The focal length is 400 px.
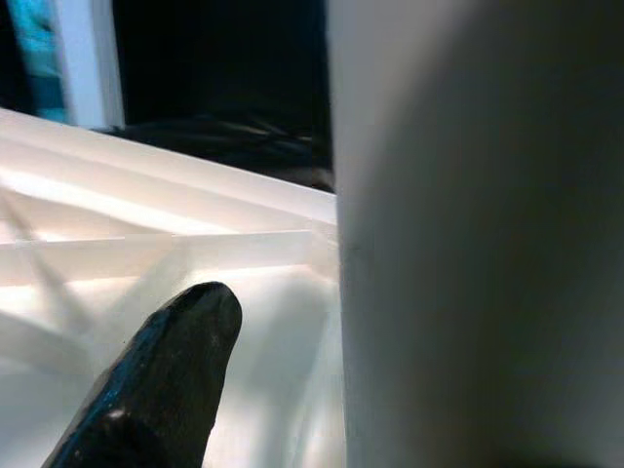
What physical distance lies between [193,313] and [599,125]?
93 millimetres

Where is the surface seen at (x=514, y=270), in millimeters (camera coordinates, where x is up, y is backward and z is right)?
(-10, -104, 53)

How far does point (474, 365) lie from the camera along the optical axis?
0.114 meters

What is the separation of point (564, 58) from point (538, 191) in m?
0.031

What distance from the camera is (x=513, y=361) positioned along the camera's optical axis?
0.328ft

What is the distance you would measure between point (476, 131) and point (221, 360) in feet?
0.318

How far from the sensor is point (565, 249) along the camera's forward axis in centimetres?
8.9

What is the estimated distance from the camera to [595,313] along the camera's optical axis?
8.0 cm

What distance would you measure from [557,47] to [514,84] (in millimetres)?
16

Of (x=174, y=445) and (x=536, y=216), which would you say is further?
(x=536, y=216)

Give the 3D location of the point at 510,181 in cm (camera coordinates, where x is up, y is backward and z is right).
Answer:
(1.3, -10.7, 5.4)

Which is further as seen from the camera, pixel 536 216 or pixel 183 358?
pixel 536 216

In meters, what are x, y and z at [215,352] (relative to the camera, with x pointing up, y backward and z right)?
(-0.026, -0.084, -0.021)

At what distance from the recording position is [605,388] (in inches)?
2.93

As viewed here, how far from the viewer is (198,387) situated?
0.074 meters

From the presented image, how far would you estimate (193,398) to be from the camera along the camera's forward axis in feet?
0.235

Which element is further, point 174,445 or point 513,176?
point 513,176

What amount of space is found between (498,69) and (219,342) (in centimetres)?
10.5

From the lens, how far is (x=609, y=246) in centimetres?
8.1

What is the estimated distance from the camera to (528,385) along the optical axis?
0.093 meters

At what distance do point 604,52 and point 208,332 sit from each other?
0.329ft
